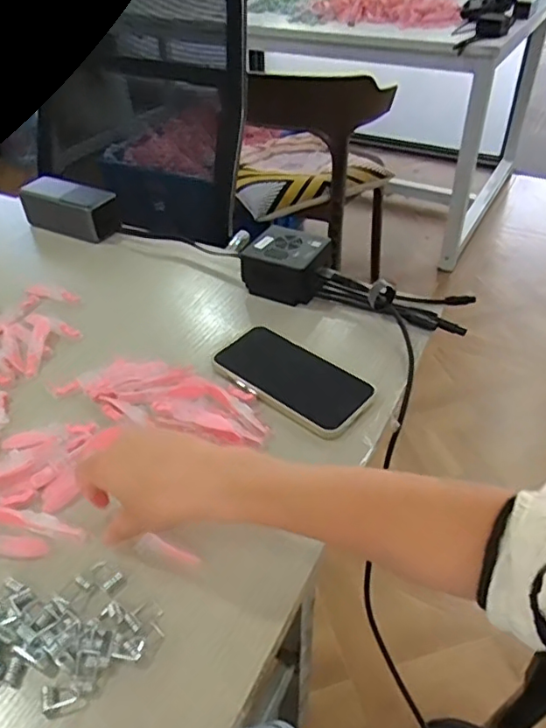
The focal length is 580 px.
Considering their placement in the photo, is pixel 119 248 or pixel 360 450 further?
pixel 119 248

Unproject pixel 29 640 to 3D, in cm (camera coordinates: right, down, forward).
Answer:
(-14.7, 16.7, 34.9)

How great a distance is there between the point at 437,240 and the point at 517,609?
1.831m

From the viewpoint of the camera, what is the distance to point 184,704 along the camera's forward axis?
0.333m

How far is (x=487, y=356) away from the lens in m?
1.634

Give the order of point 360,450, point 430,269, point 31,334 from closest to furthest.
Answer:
point 360,450 → point 31,334 → point 430,269

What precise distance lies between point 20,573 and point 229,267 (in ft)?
1.255

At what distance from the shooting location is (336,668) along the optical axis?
1.008m

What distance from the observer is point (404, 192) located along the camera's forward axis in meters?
2.178

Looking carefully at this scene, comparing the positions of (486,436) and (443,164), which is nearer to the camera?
(486,436)

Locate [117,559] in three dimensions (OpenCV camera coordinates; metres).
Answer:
(-0.107, 0.135, 0.397)

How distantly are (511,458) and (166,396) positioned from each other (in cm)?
107.5

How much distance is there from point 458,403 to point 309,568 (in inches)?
45.23

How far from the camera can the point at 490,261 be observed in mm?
1931

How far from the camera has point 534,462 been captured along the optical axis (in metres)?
1.317

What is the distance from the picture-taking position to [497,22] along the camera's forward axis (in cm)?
145.9

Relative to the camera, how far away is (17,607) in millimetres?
368

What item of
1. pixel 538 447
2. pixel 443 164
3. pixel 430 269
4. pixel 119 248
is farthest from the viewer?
pixel 443 164

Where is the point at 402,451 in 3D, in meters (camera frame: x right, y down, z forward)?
(0.304, 0.205, 1.361)

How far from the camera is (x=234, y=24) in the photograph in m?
0.837

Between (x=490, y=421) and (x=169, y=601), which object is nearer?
(x=169, y=601)

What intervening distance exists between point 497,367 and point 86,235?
4.078 feet

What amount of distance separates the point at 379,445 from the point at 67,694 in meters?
0.278
